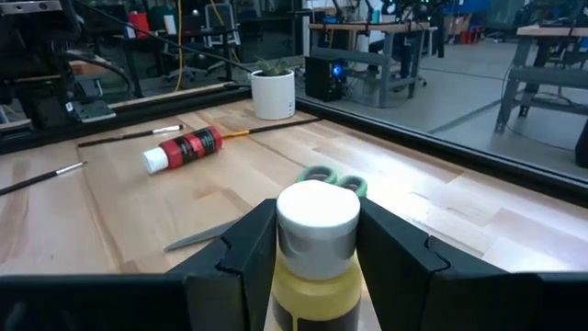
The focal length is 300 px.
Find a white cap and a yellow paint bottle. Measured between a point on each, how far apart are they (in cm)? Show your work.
White cap: at (317, 205), depth ≈ 9.6 cm
Yellow paint bottle: at (317, 274), depth ≈ 9.3 cm
Gap across the image ≈ 2.1 cm
Depth gap = 9.6 - 9.3 = 0.3 cm
Total distance = √(gap across the image² + depth gap²) = √(2.1² + 0.3²) = 2.1 cm
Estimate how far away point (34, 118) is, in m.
0.45
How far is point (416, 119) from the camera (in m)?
2.94
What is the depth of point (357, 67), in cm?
372.3
